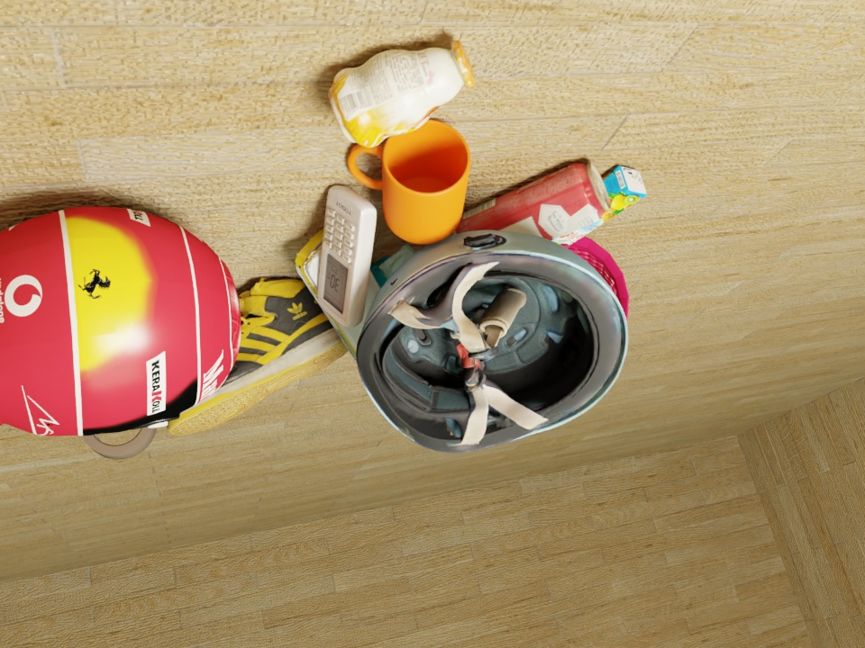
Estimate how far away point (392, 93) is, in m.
0.604
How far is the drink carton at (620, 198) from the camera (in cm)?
94.5
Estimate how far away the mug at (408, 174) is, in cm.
76.2
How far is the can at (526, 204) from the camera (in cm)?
89.4
